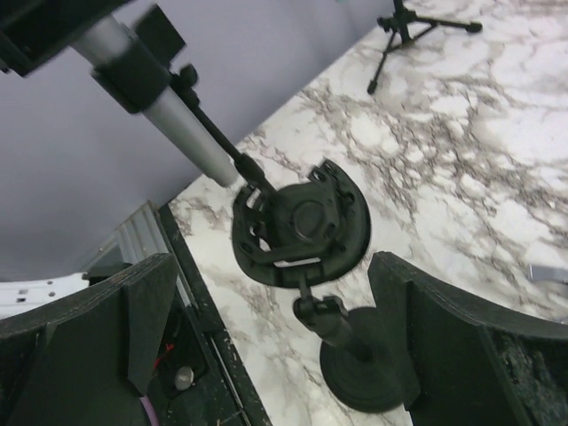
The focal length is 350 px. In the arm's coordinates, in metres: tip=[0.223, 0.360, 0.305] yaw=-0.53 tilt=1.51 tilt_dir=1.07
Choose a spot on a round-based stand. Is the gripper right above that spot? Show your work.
Round-based stand: at (366, 386)
Where the gripper would land: (395, 380)
Offset right in the picture ≈ -0.028 m
Offset up in the picture ≈ -0.005 m
Picture right, in the arm's axes = (cos(yaw), sin(yaw)) = (cos(-0.53), sin(-0.53)) = (0.863, -0.506)
Picture up, in the arm's axes = (-sin(yaw), cos(yaw)) = (0.506, 0.863)
Move = offset right × picture right + offset up × picture up = -0.028 × (0.863, -0.506) + (-0.005) × (0.506, 0.863) = (-0.027, 0.010) m
Goal = tip + move = (0.223, 0.360) + (-0.027, 0.010) = (0.196, 0.370) m
Length of the move = √((-0.027)² + 0.010²) = 0.029 m
Lined up (within 0.02 m)? 0.029 ≥ 0.02, so no
